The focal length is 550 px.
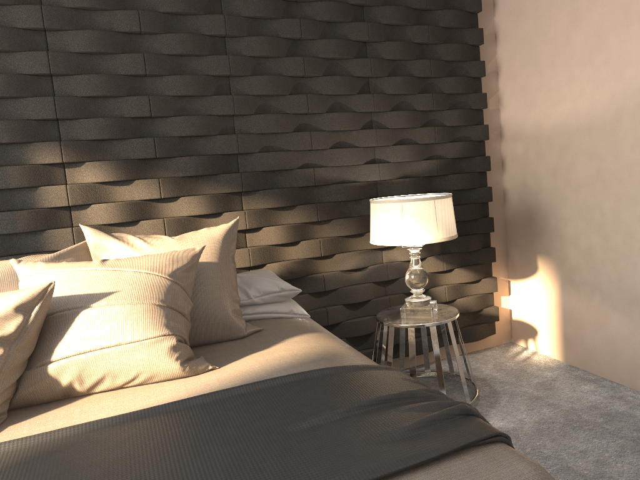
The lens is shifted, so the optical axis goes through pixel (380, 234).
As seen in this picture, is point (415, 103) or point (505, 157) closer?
point (415, 103)

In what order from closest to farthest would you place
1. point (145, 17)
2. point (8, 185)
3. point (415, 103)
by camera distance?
point (8, 185) → point (145, 17) → point (415, 103)

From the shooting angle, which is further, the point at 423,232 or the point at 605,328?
the point at 605,328

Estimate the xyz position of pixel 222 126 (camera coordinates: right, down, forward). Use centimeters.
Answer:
(-82, -56, 284)

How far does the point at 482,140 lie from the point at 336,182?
1.06 metres

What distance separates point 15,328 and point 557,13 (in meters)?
2.96

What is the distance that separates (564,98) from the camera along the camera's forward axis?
3.12 meters

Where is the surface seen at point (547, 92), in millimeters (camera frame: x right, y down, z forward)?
(984, -837, 3231)

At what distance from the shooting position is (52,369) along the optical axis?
164 centimetres

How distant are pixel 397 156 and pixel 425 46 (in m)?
0.70

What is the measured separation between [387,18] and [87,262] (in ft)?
7.00

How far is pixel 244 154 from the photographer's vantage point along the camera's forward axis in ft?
9.53

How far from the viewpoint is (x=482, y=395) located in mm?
2985

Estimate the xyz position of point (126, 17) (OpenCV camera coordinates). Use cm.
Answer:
(-120, -103, 260)

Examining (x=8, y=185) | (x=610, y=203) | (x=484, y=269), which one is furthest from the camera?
(x=484, y=269)

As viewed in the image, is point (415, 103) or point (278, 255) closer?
point (278, 255)

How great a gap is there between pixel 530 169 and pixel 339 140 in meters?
1.23

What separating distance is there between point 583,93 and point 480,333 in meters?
1.61

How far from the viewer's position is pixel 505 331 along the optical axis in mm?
3811

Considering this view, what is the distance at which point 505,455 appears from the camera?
1.27 metres

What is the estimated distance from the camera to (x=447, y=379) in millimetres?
3244

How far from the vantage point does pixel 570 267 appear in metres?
3.23

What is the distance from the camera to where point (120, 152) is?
264cm
